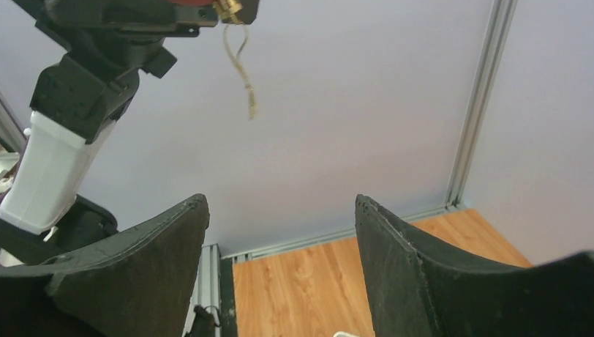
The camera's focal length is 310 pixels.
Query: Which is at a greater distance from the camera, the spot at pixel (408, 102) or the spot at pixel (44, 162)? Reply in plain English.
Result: It would be the spot at pixel (408, 102).
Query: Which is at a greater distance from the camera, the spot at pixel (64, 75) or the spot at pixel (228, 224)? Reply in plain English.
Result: It would be the spot at pixel (228, 224).
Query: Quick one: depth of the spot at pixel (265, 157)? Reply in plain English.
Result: Its depth is about 76.0 cm.
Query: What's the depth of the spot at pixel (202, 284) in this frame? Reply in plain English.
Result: I'd estimate 77.4 cm.
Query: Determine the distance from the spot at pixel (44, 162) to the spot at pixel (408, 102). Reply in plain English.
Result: approx 71.5 cm
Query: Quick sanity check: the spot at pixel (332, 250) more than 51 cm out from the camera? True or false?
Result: true
